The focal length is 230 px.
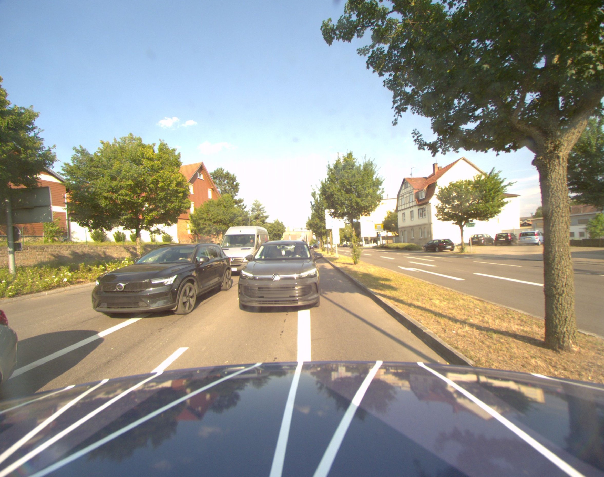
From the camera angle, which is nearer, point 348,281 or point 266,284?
point 266,284

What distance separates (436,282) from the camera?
8.60 m

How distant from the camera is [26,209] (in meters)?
9.26

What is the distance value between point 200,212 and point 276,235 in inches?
1080

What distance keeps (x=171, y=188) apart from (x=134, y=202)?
214cm

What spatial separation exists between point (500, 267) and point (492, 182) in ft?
38.2

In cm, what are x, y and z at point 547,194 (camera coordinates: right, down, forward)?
(262, -46, 251)

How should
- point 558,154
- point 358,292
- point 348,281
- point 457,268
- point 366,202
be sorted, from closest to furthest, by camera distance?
point 558,154, point 358,292, point 348,281, point 366,202, point 457,268

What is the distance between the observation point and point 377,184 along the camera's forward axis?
13.2 metres

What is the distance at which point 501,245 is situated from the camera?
93.3 feet

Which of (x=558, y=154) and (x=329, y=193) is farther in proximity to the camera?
(x=329, y=193)

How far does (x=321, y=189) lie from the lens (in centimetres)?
1334

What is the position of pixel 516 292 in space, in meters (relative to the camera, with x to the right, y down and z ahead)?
(6.30, 1.58, 6.84)

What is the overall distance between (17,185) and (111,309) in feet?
30.5

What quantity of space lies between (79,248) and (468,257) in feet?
102

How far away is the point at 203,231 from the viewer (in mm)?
24832

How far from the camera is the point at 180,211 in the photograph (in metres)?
17.5

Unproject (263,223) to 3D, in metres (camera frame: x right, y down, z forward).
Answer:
(-8.39, -3.28, 50.44)

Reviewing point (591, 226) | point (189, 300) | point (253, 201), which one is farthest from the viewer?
point (253, 201)

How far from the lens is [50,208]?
930cm

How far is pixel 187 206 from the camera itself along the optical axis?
52.1 ft

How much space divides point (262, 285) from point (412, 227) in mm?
38857
